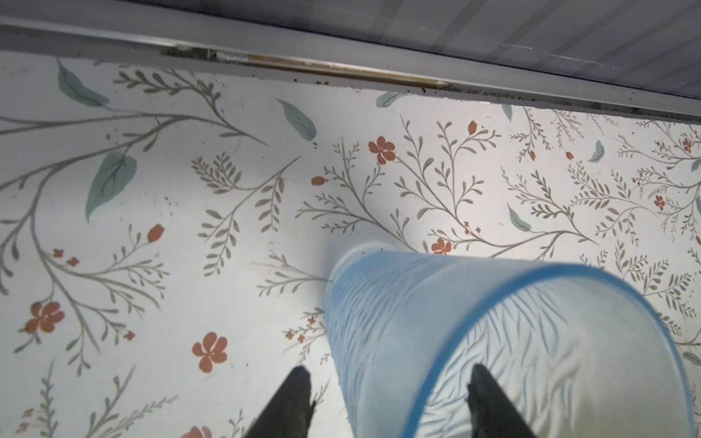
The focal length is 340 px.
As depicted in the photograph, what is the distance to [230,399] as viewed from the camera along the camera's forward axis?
0.608 ft

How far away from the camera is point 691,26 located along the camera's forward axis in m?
0.24

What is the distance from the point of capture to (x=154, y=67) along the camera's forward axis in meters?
0.19

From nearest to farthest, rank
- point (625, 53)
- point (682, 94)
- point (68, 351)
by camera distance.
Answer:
point (68, 351)
point (625, 53)
point (682, 94)

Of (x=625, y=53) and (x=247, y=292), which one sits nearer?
(x=247, y=292)

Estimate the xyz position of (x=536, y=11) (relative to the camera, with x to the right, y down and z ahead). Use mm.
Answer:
(138, -144, 225)

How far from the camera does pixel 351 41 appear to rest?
246 mm

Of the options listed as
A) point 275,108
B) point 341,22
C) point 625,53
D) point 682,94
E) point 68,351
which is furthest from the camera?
point 682,94

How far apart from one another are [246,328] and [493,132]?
0.705 feet

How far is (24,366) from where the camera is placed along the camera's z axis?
166 millimetres

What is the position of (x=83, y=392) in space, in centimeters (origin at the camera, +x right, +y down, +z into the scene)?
(-11.7, 7.1, 17.0)

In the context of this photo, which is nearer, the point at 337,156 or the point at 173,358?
the point at 173,358

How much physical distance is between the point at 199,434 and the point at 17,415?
2.81 inches

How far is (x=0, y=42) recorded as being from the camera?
0.586 feet

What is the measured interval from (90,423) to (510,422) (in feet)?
0.60

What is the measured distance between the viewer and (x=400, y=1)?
0.22 m

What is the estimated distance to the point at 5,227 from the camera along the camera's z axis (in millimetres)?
168

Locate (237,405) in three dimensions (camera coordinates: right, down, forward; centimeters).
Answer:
(-5.6, 8.8, 18.6)

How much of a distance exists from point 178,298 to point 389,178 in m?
0.14

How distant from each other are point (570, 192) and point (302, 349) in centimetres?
24.4

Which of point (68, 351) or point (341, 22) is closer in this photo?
point (68, 351)

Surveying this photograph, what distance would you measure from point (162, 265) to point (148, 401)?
2.31 inches

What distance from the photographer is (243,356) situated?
18.9 cm
